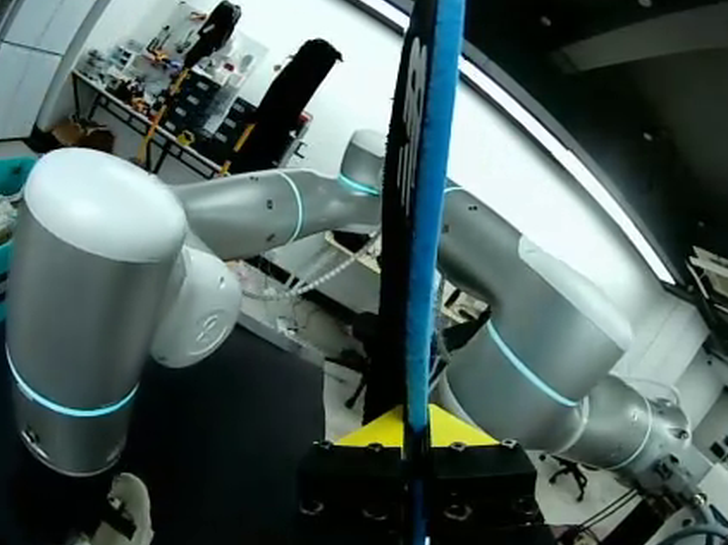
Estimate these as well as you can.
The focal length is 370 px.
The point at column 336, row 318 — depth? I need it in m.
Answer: 3.40 metres.
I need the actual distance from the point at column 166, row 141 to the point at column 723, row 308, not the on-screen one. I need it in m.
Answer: 6.03 metres.
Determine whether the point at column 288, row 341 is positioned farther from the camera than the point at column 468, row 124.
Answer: No.
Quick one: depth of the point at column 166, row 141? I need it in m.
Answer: 2.83 metres.
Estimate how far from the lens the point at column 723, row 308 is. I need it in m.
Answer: 2.54 metres.
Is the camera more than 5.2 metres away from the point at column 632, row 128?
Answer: No.
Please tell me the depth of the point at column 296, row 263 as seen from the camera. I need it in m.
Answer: 3.22 metres.
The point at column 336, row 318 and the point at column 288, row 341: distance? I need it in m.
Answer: 2.36 metres.
